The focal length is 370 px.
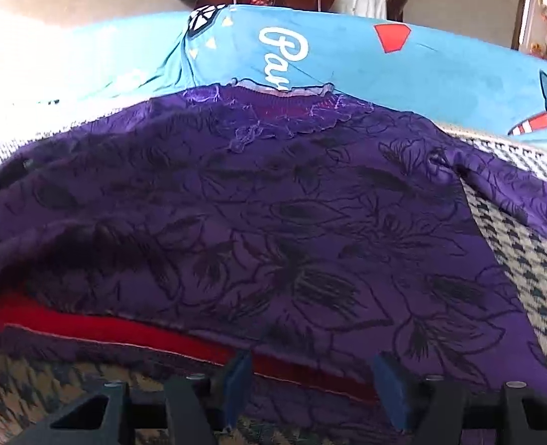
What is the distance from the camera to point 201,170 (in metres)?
0.382

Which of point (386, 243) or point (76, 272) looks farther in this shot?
point (386, 243)

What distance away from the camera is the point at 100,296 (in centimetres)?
21.8

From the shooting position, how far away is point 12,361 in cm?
18.5

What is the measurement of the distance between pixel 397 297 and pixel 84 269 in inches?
8.08

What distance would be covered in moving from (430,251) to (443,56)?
427mm

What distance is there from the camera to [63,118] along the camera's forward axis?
612 mm

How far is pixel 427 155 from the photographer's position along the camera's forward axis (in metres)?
0.377

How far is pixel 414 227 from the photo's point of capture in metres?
0.287

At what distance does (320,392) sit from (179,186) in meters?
0.250

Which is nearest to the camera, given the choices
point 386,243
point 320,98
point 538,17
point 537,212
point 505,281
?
point 505,281

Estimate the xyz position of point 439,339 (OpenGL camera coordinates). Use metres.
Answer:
(0.092, -0.064, -0.187)

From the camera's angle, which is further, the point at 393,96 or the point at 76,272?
the point at 393,96

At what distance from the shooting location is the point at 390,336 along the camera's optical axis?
19.1 cm

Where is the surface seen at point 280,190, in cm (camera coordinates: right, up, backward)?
(0.6, 3.0, -34.4)

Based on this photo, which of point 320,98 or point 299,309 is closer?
point 299,309

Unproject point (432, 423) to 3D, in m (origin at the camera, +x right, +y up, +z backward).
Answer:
(0.032, -0.040, -0.063)

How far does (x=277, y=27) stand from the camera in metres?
0.571

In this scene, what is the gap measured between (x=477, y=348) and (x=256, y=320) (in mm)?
127

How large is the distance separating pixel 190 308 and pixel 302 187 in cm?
17.7

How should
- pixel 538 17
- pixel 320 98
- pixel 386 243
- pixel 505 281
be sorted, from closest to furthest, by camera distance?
pixel 505 281
pixel 386 243
pixel 320 98
pixel 538 17

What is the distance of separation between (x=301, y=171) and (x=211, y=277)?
18.0cm

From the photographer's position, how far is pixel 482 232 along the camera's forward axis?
0.976 feet
